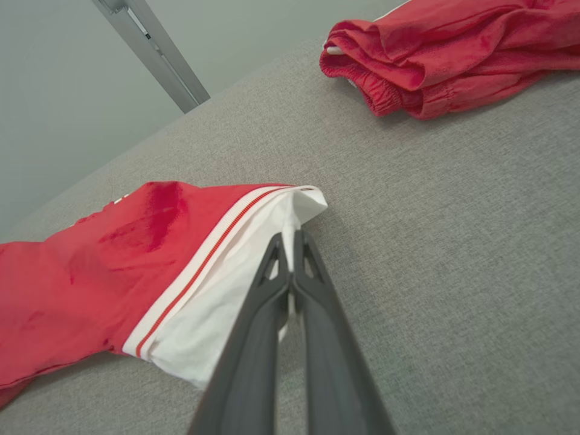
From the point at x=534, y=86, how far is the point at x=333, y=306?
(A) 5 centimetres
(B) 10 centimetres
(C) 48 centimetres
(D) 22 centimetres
D
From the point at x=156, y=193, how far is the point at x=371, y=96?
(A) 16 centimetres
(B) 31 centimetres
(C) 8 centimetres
A
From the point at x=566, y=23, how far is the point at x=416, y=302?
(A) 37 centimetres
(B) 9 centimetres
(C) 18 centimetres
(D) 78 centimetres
C
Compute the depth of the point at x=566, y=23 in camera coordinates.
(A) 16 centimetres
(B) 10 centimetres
A
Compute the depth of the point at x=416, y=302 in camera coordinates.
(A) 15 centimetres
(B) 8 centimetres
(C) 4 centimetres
A
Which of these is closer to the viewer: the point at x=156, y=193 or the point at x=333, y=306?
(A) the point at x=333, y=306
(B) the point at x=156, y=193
A
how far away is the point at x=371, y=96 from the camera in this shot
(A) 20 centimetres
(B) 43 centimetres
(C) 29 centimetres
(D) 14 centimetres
A
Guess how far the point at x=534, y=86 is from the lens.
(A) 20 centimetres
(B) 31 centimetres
A
